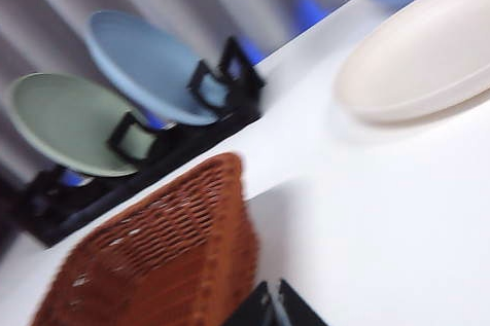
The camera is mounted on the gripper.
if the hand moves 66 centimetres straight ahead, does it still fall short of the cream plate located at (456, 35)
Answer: no
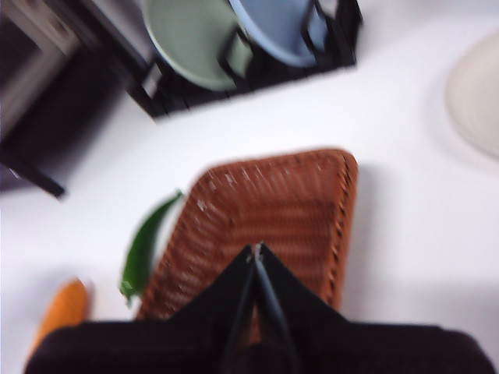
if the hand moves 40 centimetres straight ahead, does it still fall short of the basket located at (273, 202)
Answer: no
